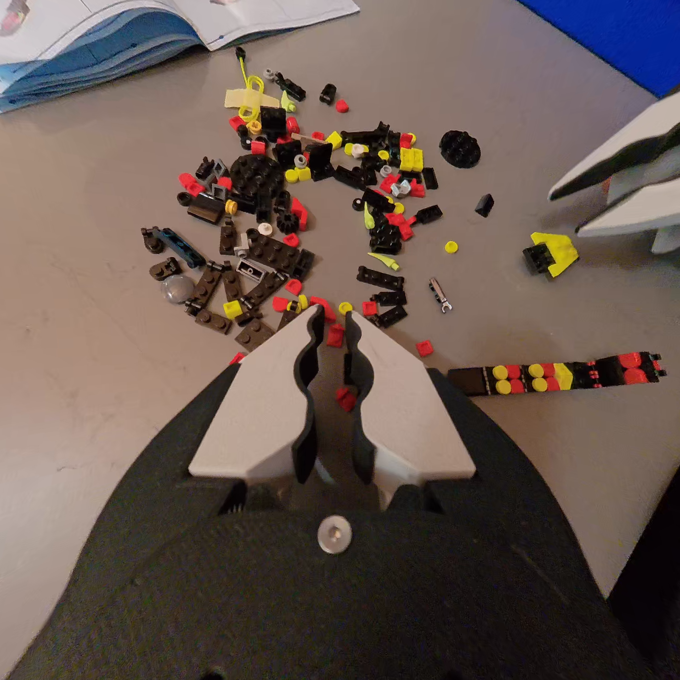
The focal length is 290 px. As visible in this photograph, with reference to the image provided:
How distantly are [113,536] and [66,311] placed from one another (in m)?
0.133

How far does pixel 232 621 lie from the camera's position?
0.134 feet

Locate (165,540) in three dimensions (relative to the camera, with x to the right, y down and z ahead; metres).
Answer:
(-0.032, 0.037, 0.053)

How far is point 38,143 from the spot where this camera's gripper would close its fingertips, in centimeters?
19.0

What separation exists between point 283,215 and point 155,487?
5.76 inches

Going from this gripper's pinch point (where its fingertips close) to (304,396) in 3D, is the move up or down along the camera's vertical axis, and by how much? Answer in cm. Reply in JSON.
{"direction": "down", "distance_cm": 3.1}

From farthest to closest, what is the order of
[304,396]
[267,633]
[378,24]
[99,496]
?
[378,24] > [99,496] > [304,396] > [267,633]

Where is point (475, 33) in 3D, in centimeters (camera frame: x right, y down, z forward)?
(12.2, -27.7, 25.7)

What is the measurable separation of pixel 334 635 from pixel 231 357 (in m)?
0.124

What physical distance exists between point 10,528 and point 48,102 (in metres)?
0.221

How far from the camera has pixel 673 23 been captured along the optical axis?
9.60 inches

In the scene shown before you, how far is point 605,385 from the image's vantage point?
0.164 meters

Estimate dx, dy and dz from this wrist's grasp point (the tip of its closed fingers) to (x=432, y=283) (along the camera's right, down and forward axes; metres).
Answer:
(0.057, -0.020, 0.023)

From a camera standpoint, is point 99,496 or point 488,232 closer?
point 99,496

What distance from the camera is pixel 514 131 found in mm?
233

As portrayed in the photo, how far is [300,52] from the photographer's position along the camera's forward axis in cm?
21.2

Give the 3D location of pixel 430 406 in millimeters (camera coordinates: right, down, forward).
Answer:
(26, 19, 81)

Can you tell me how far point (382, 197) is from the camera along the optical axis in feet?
0.598

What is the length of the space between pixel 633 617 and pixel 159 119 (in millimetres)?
374

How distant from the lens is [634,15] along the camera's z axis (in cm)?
25.1

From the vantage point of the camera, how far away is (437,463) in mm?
66

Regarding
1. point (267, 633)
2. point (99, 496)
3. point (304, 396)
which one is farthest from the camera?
point (99, 496)

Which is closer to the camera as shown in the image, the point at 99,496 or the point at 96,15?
the point at 99,496

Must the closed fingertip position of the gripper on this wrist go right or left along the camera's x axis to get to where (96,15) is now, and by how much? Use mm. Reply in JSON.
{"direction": "left", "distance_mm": 132}

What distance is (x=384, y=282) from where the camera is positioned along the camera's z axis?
0.171 m

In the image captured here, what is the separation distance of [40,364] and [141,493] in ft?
0.395

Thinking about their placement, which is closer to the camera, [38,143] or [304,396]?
[304,396]
